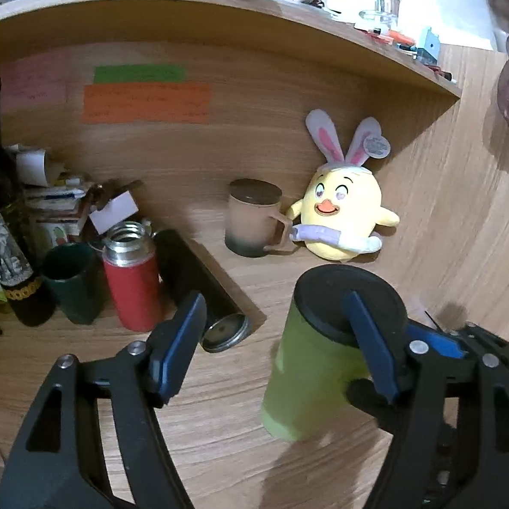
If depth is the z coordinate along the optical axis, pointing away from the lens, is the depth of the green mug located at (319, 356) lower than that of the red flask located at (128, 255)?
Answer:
Yes
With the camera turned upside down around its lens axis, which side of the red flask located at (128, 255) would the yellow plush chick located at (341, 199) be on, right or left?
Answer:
Left
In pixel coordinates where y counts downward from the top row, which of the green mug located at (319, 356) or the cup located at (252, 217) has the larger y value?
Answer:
The green mug
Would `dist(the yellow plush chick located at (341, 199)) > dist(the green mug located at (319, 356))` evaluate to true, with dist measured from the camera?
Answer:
Yes
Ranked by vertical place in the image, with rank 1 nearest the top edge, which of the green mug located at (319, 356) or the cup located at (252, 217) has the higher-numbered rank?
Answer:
The green mug
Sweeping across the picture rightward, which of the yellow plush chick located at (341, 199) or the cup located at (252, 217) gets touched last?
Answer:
The yellow plush chick
